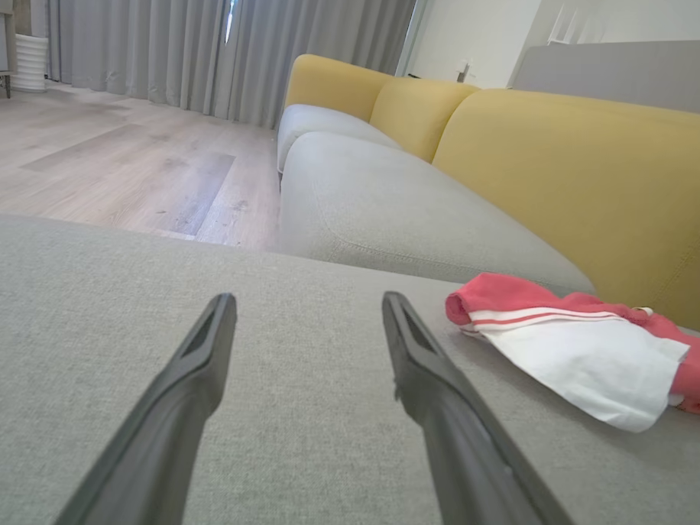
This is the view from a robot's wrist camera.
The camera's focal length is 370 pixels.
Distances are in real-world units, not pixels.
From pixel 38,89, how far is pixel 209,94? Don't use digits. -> One hundred thirty-one centimetres.
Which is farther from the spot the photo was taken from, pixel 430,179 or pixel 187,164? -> Pixel 187,164.
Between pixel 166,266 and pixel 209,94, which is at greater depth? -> Pixel 209,94.
